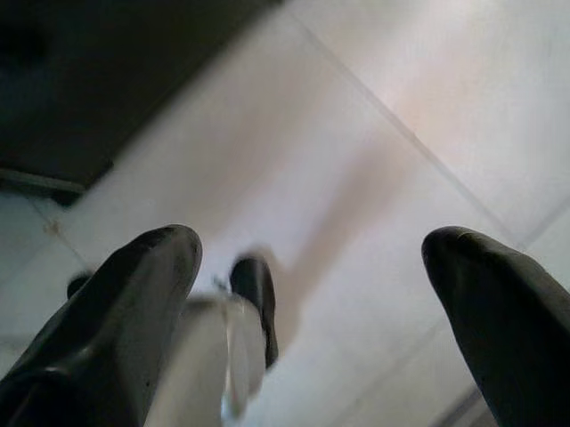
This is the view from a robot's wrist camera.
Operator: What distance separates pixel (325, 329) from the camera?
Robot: 60.7 centimetres
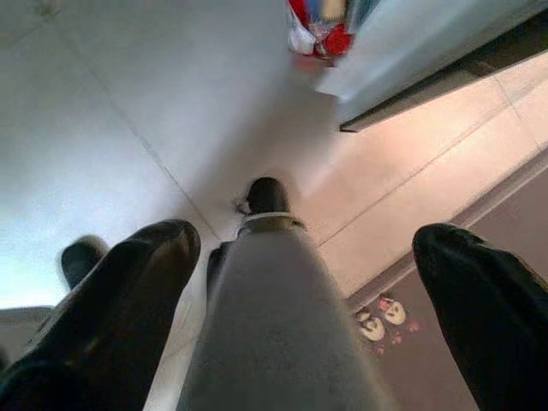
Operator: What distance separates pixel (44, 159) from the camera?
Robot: 55.7 centimetres
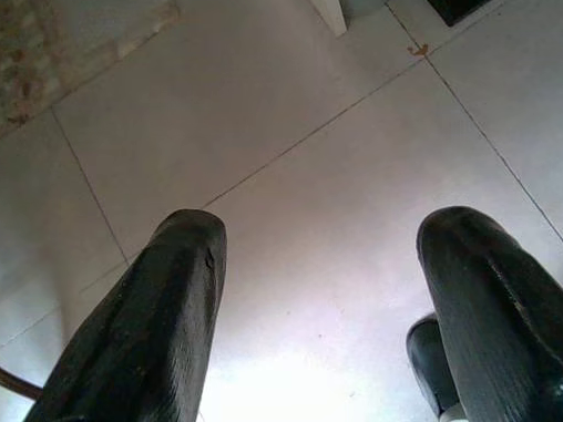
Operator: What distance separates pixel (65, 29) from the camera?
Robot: 84.1 centimetres
